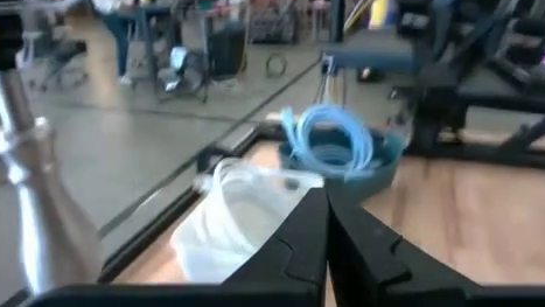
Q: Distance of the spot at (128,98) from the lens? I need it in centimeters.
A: About 339.9 centimeters from the camera.
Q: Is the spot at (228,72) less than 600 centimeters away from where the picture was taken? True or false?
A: true
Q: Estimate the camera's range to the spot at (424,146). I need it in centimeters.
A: The camera is 68.4 centimeters from the spot at (424,146).
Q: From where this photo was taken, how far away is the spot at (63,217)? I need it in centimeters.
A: It's about 30.2 centimeters away.
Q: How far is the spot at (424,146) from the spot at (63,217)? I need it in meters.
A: Around 0.588 meters, point to point.
